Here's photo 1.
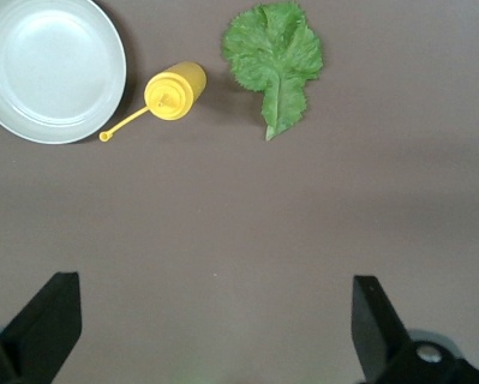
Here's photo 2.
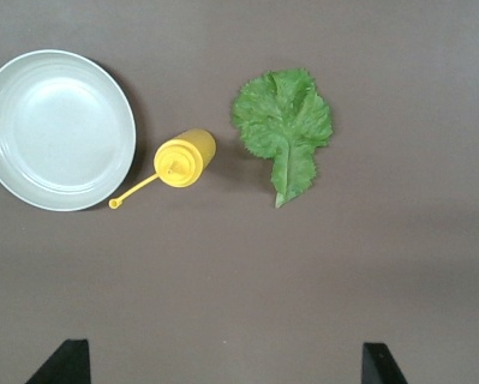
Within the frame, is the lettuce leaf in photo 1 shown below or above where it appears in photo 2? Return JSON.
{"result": "above"}
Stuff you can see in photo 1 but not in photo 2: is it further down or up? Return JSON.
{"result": "down"}
